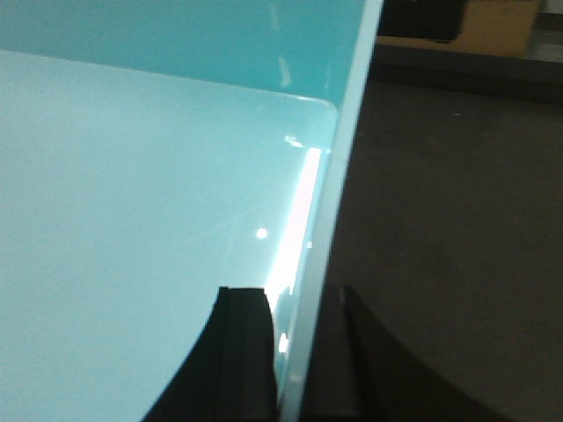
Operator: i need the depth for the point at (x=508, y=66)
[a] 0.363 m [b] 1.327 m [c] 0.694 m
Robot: [c] 0.694 m
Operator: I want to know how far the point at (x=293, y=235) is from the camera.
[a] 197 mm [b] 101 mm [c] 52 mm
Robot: [a] 197 mm
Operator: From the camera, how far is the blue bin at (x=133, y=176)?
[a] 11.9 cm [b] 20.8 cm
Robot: [b] 20.8 cm
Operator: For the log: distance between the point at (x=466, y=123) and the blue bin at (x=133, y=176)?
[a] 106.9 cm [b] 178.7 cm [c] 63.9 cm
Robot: [c] 63.9 cm
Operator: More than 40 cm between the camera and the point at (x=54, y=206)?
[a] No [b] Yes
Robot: [a] No
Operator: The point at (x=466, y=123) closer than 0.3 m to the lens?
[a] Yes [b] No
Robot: [b] No
